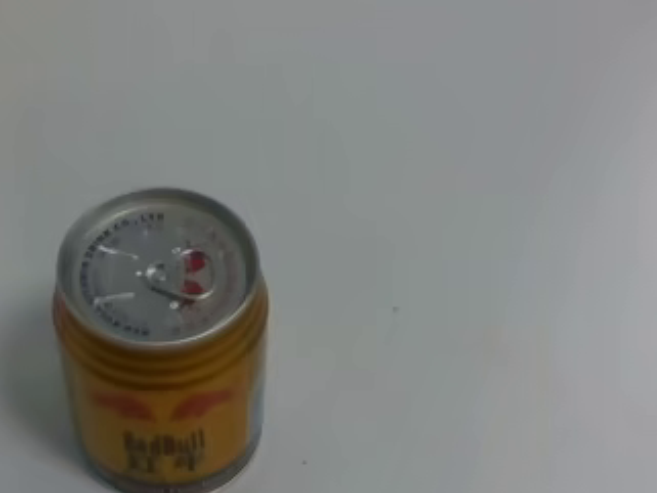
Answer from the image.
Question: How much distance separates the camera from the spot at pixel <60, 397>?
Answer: approx. 16.6 inches

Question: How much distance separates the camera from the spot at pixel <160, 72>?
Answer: approx. 21.0 inches

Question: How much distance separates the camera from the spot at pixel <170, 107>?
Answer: approx. 20.5 inches

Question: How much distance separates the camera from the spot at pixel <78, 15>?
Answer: approx. 21.8 inches

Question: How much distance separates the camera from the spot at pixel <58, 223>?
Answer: approx. 18.6 inches

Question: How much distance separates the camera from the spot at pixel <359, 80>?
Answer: approx. 21.3 inches

